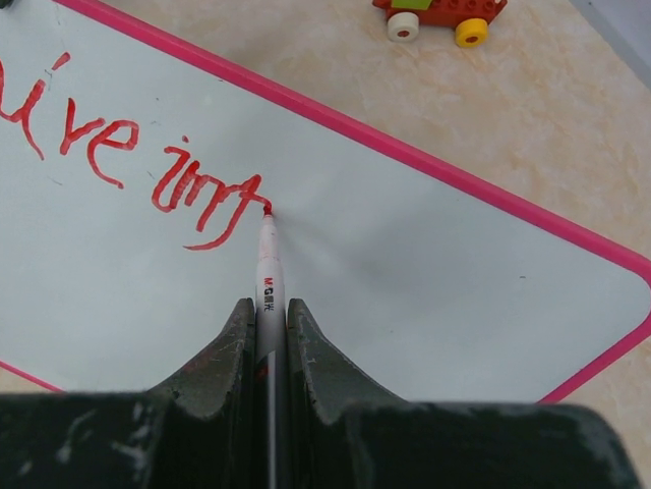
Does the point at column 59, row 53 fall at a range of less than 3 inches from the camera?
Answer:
No.
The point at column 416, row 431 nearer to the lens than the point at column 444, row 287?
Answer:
Yes.
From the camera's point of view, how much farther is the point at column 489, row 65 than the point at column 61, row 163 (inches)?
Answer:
About 9 inches.
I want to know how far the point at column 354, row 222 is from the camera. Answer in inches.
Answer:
About 7 inches.
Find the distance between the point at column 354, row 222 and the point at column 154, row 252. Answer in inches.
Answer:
About 4 inches.
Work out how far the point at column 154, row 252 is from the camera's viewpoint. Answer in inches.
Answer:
About 8 inches.
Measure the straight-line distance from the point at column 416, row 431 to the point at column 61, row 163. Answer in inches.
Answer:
About 8 inches.
